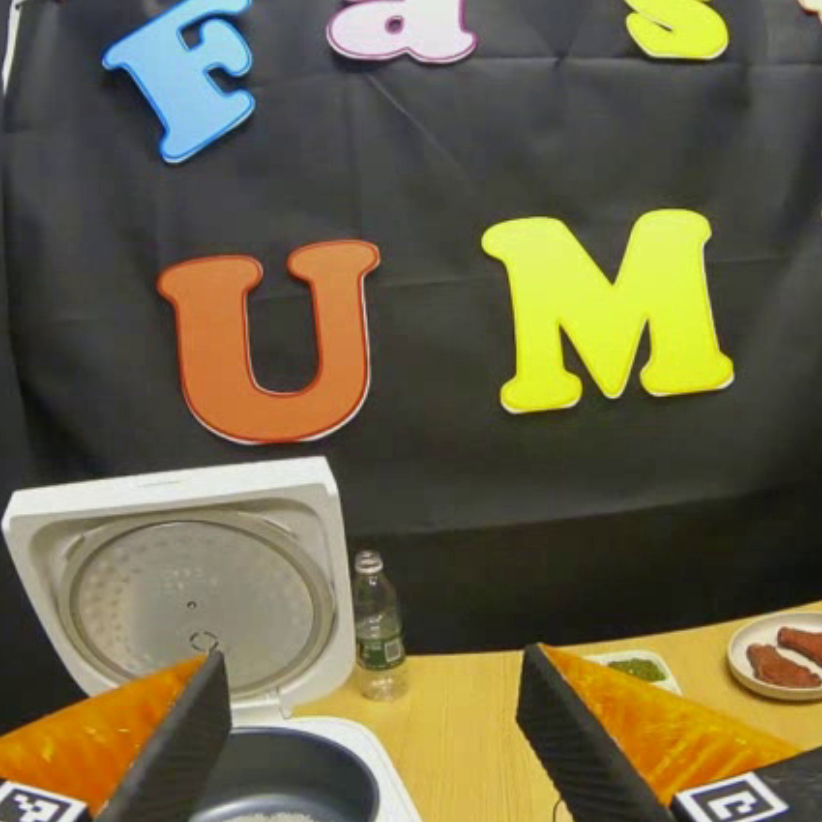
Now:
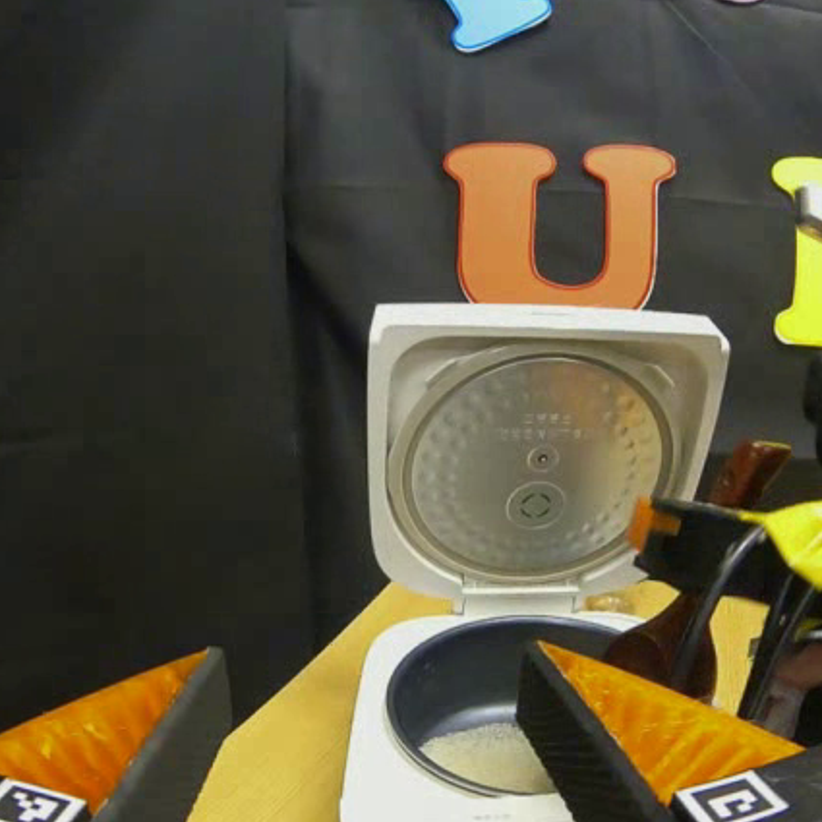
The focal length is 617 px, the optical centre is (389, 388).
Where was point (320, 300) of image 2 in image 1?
[64, 436]
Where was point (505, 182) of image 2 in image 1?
[216, 298]
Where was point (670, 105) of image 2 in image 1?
[372, 188]
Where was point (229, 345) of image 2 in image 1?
out of view
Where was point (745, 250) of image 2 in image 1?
[462, 327]
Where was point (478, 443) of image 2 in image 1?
[134, 600]
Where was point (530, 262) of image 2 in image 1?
[249, 375]
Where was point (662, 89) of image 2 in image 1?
[364, 173]
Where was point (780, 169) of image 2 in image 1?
[490, 236]
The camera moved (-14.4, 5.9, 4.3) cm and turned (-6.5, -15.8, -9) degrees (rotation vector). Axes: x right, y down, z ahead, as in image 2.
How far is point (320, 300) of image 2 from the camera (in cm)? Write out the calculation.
Same point in image 1: (64, 436)
Lens distortion: too large to triangulate
Depth: about 90.5 cm
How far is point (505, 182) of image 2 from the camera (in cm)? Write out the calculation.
Same point in image 1: (216, 298)
Lens distortion: too large to triangulate
Depth: about 80.9 cm
